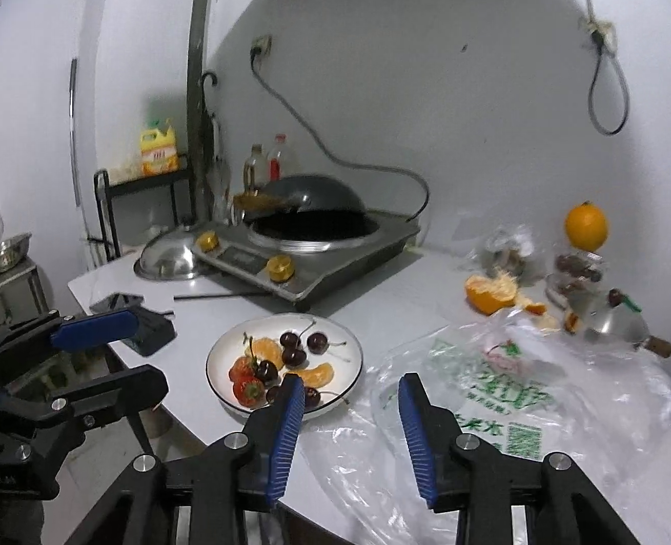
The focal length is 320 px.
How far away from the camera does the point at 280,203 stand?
1.824 feet

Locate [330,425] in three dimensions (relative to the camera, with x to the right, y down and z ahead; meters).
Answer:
(-0.006, 0.155, 0.294)

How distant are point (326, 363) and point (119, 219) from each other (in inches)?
46.58

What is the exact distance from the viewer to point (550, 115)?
0.522 meters

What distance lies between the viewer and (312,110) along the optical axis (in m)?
0.862

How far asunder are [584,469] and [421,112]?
784 millimetres

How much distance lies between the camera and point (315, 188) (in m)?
0.668

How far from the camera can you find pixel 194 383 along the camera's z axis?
1.144 feet

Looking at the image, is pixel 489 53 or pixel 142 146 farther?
pixel 142 146

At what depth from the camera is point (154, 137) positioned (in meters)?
0.967

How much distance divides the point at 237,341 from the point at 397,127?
649mm

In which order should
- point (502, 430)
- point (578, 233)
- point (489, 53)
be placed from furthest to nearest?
point (489, 53), point (578, 233), point (502, 430)

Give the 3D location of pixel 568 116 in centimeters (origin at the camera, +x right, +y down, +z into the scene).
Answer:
(50.8, -36.4, 49.7)

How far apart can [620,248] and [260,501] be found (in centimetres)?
82.4

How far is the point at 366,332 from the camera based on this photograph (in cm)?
45.6

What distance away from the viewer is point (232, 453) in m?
0.070
